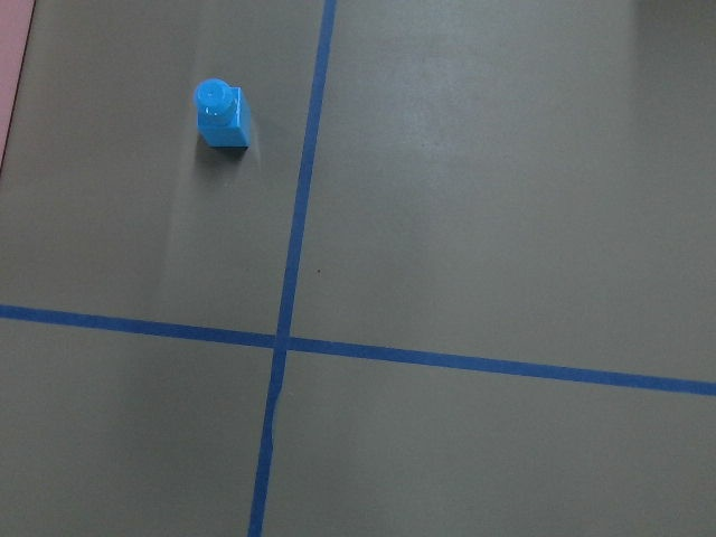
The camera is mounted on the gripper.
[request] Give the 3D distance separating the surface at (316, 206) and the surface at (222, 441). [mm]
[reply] roughly 188 mm
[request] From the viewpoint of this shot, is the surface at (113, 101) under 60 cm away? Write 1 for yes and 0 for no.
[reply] 1
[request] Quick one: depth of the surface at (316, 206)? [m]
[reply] roughly 0.402 m
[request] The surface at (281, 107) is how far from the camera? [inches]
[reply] roughly 16.2 in
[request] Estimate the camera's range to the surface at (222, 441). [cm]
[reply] roughly 37.7 cm
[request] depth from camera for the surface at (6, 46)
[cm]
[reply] roughly 38.6 cm
